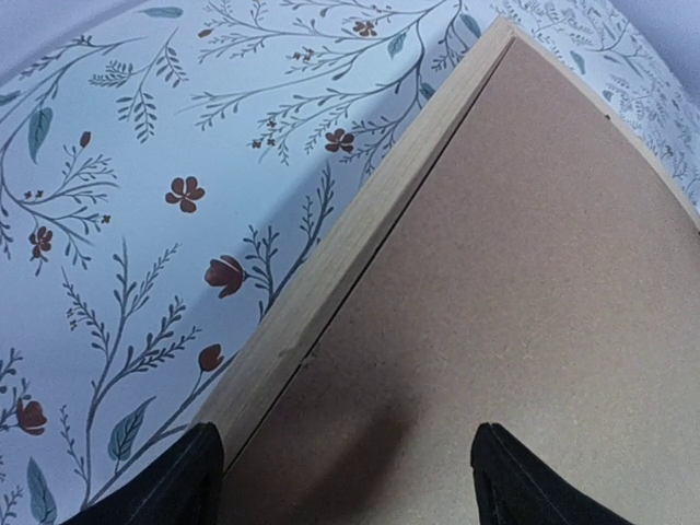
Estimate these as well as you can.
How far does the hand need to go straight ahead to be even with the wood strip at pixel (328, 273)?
51 mm

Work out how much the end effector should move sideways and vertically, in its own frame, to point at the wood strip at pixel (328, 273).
7 mm to the left; 27 mm up

